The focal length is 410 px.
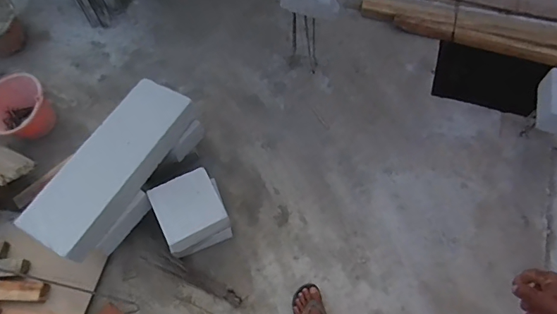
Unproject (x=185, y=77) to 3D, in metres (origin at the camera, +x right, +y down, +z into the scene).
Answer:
(-0.406, -0.344, 1.812)

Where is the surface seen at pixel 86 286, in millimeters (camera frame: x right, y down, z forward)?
(-632, 428, 1380)

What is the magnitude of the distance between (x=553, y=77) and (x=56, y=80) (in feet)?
6.505

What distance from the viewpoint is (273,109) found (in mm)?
1722

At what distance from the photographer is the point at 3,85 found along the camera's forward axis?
164.7cm

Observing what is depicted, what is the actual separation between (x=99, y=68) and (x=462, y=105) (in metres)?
1.582

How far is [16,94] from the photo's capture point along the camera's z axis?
1679mm

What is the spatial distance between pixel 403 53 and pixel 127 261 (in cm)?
140.0

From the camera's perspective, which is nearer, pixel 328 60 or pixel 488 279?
pixel 488 279

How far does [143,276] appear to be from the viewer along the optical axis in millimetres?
1453

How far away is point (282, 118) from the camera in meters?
1.699

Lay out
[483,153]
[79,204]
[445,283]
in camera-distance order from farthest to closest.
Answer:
1. [483,153]
2. [445,283]
3. [79,204]

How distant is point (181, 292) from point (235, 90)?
0.823 meters

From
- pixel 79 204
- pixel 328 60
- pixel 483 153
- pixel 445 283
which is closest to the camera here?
pixel 79 204

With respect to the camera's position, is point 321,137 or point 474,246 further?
point 321,137

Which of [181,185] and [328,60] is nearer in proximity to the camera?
[181,185]

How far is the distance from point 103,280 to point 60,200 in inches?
13.58

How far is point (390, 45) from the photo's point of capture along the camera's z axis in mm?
1820

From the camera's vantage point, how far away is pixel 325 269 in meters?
1.435

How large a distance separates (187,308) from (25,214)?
580mm

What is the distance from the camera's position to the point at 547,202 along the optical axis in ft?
4.837

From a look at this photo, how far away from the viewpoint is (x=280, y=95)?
174.8 cm

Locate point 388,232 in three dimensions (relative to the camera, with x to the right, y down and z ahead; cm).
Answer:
(39.3, 26.8, 145.7)
